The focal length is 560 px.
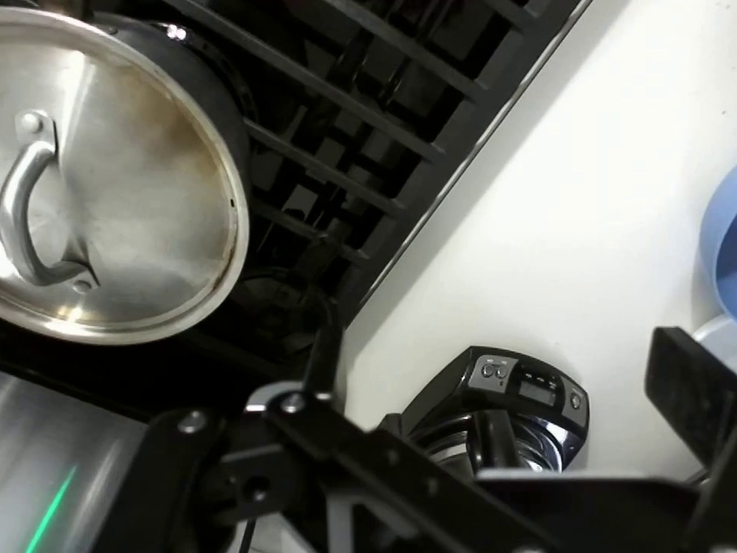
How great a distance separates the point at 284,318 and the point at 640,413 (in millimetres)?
386

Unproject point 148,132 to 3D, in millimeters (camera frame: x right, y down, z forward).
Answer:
(-112, -73, 292)

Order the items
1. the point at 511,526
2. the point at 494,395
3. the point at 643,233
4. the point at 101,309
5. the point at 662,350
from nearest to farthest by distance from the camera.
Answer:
the point at 511,526 → the point at 662,350 → the point at 101,309 → the point at 643,233 → the point at 494,395

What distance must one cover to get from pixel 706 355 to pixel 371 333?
0.399 metres

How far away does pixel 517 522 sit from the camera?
7.4 centimetres

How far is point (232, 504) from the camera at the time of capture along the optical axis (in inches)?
4.50

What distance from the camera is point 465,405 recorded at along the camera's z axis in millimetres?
510

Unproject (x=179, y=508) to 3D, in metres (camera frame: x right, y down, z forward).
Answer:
(-0.029, 0.035, 0.087)

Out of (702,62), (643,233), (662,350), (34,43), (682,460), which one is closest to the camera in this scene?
(662,350)

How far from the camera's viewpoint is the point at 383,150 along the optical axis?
0.427 meters

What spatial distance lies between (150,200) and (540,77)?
0.276m

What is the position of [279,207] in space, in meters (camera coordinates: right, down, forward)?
(-0.068, -0.053, 0.434)

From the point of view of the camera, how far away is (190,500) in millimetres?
89

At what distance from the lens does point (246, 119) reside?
1.268 feet

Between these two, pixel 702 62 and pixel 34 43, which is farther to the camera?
pixel 702 62

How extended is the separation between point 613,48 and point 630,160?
8.6cm

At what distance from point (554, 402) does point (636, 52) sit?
11.96 inches

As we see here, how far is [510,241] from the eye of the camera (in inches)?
18.43

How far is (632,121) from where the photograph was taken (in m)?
0.412

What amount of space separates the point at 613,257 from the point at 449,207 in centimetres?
15.0

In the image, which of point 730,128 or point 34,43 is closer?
point 34,43

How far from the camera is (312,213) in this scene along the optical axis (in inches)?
17.13

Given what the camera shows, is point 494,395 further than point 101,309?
Yes
